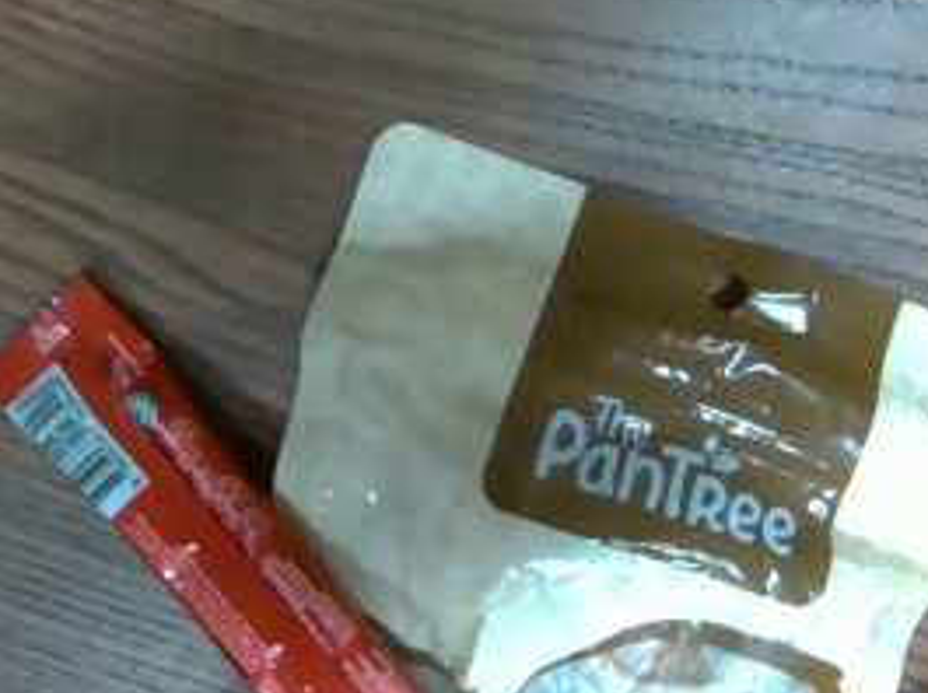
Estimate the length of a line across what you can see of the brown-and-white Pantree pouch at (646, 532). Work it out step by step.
Actual size ≈ 13.5 cm
Opposite edges: (294, 413), (914, 623)
Size in pixels = √((914 - 294)² + (623 - 413)²) = 655 px
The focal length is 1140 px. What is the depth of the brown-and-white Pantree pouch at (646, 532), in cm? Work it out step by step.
Distance from the camera = focal length · actual size / size in pixels = 1140 · 13.5 / 655 = 23.5 cm
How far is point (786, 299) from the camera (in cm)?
22.7
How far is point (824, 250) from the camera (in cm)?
23.8
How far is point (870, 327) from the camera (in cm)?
23.0
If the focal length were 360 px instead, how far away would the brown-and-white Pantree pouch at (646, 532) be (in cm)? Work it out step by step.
Distance from the camera = focal length · actual size / size in pixels = 360 · 13.5 / 655 = 7.4 cm
